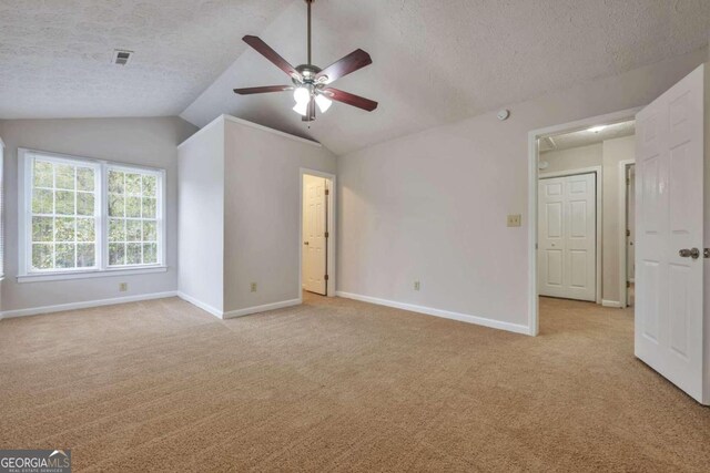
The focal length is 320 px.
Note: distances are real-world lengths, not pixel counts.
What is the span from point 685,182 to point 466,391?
2.03 metres

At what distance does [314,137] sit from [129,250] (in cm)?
338

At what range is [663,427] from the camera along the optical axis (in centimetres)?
172

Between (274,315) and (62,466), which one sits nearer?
(62,466)

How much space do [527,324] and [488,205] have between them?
1.34 metres

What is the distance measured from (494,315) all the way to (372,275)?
1872 mm

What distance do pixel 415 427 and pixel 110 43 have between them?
3.74 metres

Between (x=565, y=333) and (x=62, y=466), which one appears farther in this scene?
(x=565, y=333)

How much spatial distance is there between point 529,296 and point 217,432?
3.06 meters

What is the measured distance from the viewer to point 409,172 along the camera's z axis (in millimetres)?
4383

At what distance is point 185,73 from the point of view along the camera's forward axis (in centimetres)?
370

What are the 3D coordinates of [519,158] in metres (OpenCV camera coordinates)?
(1.77, -0.83, 3.38)

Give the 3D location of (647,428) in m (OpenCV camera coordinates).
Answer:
(1.59, 1.04, 1.71)

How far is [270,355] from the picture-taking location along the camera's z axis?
2.75 meters

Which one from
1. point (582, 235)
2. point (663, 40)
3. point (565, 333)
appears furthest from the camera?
point (582, 235)

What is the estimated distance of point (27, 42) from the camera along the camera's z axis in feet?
8.00

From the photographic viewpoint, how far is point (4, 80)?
293cm

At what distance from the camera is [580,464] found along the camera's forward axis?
4.71ft

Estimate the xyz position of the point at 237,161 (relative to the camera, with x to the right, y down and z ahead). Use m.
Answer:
(-1.53, -0.98, 4.11)

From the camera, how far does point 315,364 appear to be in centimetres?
254

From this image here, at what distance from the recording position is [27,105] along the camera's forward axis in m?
3.58

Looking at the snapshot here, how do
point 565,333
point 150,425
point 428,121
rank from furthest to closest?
point 428,121 → point 565,333 → point 150,425

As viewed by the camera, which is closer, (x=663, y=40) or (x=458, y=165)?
(x=663, y=40)
